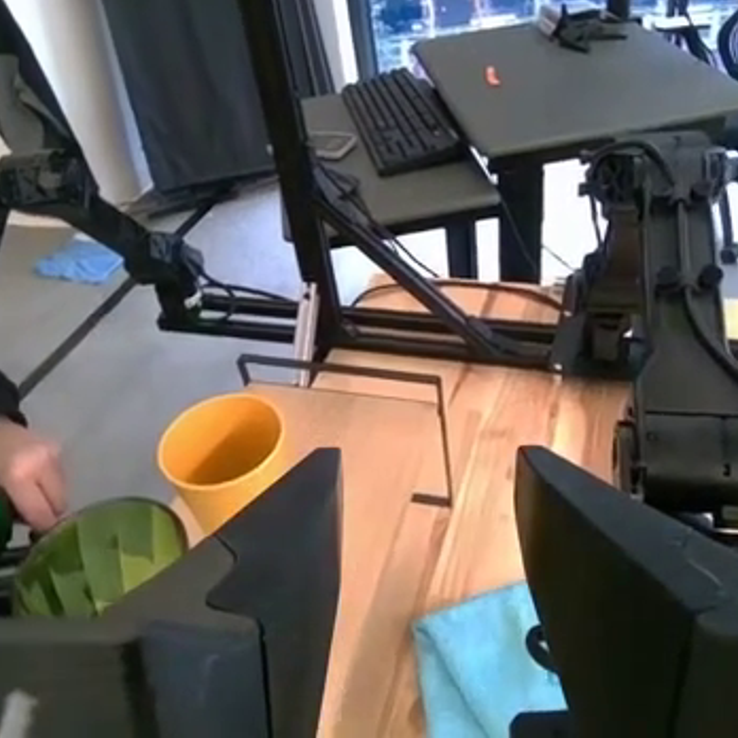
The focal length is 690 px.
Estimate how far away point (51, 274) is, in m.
3.140
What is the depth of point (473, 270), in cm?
123.8
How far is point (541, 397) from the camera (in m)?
0.840
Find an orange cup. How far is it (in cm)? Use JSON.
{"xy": [219, 452], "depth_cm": 49.6}
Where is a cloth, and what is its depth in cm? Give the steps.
Location: (482, 681)
Edges: (423, 689), (527, 654)
Size in pixels = √((527 - 423)² + (689 - 654)²) = 110 px
Real size ≈ 9.3 cm
Depth = focal length × real size / size in pixels = 690 × 9.3 / 110 = 58.3 cm
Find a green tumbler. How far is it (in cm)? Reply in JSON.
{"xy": [119, 539], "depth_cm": 38.4}
